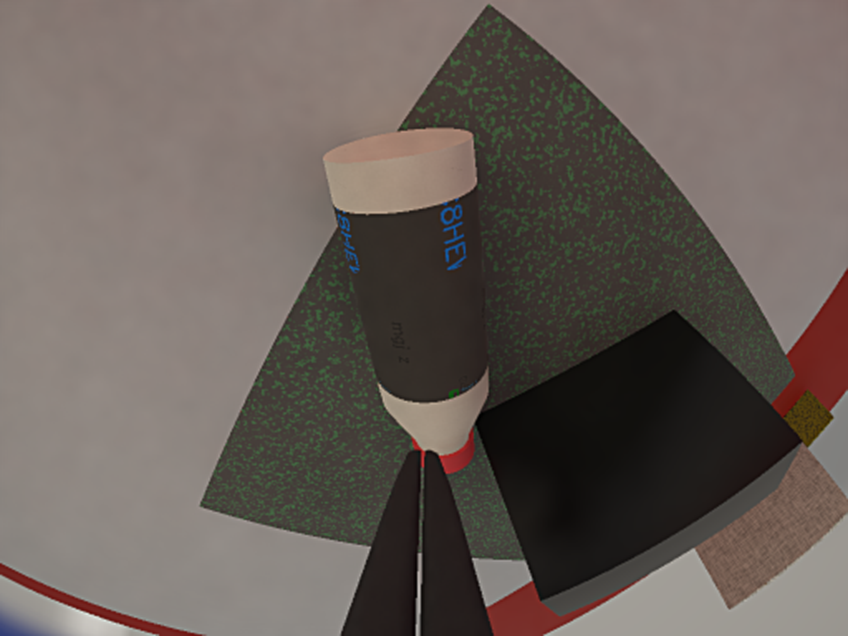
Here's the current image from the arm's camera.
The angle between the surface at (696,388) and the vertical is 0°.
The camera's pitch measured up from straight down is 35°.
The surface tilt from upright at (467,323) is 58°.
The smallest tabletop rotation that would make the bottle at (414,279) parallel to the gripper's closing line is 81°.
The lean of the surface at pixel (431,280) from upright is 86°.
